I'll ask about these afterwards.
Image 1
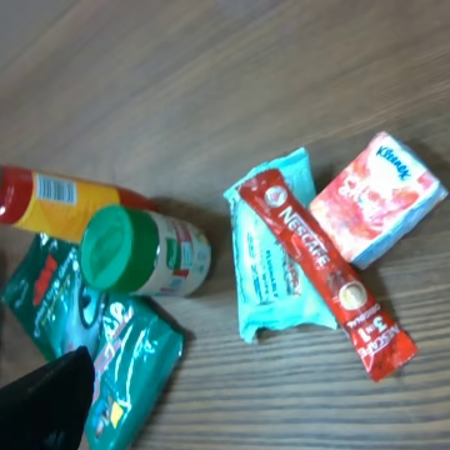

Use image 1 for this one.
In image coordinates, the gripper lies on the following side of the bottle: right.
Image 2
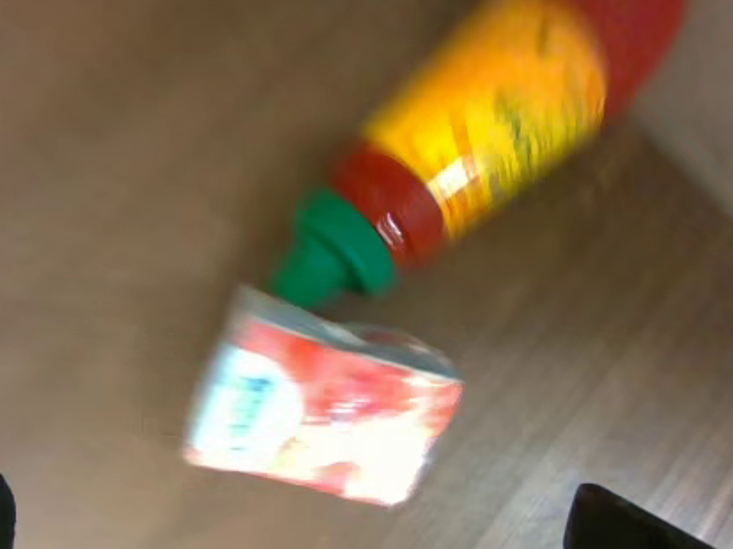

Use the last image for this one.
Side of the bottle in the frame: right.
